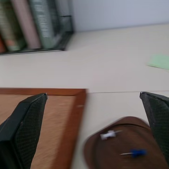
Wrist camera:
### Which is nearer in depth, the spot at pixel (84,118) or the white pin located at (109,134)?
The white pin located at (109,134).

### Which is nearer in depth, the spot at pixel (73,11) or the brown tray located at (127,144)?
The brown tray located at (127,144).

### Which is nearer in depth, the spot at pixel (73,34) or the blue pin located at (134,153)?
The blue pin located at (134,153).

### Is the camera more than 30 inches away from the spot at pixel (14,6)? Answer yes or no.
No.

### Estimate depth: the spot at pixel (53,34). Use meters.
About 0.432 meters.

